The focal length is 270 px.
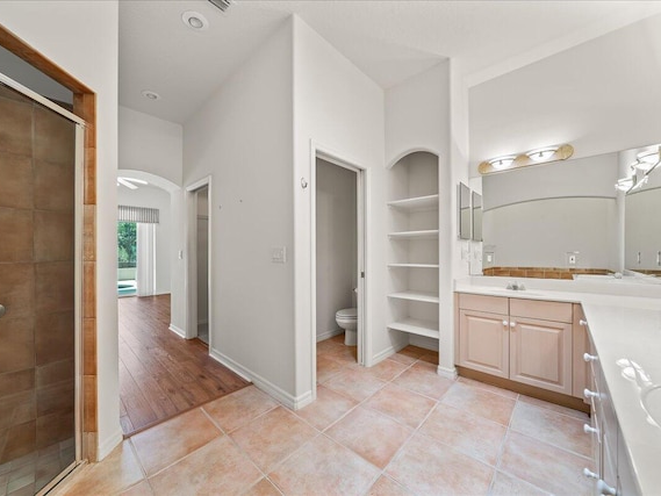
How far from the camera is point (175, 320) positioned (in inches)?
153

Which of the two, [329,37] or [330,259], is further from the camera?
[330,259]

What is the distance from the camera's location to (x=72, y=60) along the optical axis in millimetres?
1368

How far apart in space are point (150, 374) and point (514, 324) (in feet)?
10.9

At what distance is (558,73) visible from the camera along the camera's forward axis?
2546 millimetres

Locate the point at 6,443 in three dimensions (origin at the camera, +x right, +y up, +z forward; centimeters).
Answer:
(-171, -103, 134)

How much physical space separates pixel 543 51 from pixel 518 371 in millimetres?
2818

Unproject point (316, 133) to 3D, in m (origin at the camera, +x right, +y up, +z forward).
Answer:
(-0.13, 0.96, 2.25)

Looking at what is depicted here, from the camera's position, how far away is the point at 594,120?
244 cm

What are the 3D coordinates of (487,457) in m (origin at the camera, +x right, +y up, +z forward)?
(0.90, -1.21, 1.62)

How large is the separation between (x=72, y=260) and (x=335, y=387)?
6.90ft

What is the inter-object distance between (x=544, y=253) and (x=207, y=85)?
3.81 meters

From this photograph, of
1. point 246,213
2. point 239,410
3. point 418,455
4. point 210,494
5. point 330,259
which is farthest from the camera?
point 330,259

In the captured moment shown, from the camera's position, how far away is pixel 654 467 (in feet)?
1.59

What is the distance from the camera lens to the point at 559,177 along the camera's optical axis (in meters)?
2.61

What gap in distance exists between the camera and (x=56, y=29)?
1282 mm

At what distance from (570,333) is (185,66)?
159 inches

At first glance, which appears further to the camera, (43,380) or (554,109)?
(554,109)

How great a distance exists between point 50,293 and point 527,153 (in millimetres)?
3876

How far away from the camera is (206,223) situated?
13.0 ft

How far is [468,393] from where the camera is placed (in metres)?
2.32

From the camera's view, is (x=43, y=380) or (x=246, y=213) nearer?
(x=43, y=380)

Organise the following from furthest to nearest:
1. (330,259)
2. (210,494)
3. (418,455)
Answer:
(330,259) → (418,455) → (210,494)
